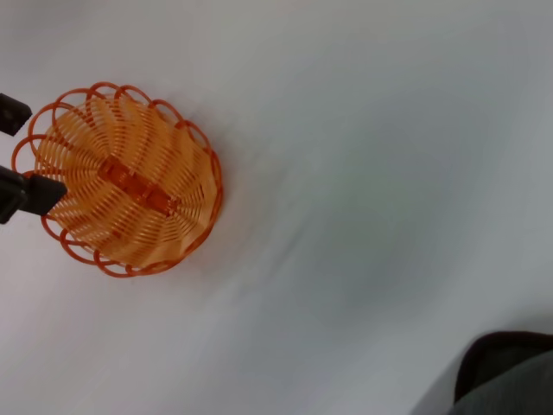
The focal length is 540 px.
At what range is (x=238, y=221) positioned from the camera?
1.081 feet

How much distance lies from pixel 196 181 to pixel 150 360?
0.115 meters

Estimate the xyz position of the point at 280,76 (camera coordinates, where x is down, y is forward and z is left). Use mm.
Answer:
(-78, 333, -11)

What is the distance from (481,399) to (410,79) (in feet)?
0.590

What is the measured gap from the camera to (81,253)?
339mm

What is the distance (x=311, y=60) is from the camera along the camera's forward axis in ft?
1.085

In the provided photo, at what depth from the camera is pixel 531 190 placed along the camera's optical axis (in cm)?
30.8

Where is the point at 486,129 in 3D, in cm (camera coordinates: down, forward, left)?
(-4.2, 31.3, -13.0)

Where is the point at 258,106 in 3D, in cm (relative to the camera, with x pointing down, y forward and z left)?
(-5.9, 33.3, 0.2)

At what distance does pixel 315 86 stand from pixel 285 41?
3.5 centimetres

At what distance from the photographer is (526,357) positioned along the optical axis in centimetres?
27.4

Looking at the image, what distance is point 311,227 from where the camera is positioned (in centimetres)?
32.3

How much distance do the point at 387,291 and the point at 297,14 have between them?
17.8 cm

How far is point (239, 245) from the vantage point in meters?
0.328

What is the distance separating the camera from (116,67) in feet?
1.159

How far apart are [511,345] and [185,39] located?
26.1cm

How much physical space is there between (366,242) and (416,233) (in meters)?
0.029

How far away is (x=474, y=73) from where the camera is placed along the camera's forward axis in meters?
0.316
